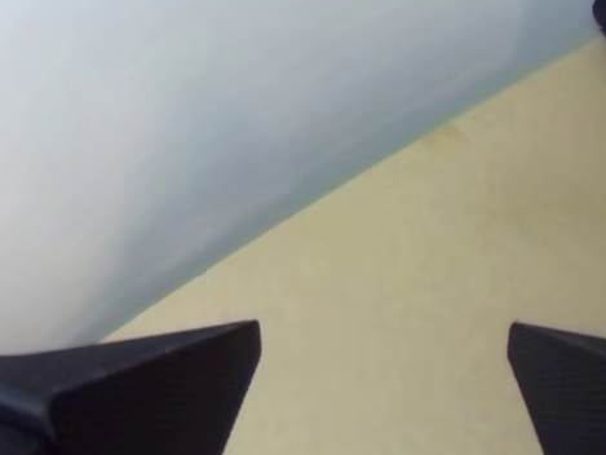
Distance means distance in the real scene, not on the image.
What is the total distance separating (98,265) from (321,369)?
39.5 cm

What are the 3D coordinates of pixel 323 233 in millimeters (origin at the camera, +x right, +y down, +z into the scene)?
(21, 6, 453)

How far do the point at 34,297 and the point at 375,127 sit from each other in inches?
22.77

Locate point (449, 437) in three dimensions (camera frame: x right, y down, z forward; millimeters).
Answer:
(102, 157, 291)

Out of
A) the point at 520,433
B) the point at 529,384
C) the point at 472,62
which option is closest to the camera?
the point at 529,384

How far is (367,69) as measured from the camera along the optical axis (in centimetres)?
52.4

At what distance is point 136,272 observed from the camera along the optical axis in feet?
2.07

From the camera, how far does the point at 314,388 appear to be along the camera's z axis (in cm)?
36.4

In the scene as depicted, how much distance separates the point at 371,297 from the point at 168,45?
33.2 centimetres

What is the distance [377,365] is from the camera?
351mm

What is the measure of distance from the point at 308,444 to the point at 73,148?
16.18 inches

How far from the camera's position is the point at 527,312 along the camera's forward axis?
314 millimetres

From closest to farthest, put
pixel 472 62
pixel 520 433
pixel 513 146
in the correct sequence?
pixel 520 433 → pixel 513 146 → pixel 472 62

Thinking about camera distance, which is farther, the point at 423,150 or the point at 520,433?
the point at 423,150

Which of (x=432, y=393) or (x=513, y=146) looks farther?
(x=513, y=146)

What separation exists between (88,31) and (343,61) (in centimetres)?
29.7

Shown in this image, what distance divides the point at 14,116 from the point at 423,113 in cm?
53.2

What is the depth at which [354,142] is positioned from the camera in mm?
595

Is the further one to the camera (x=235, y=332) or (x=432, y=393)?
(x=432, y=393)

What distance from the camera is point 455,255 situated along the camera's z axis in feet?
1.22

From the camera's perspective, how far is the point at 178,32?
43.1cm

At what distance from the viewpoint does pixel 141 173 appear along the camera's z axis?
20.92 inches

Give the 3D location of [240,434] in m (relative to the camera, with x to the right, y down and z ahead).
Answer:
(-0.062, 0.185, 0.370)
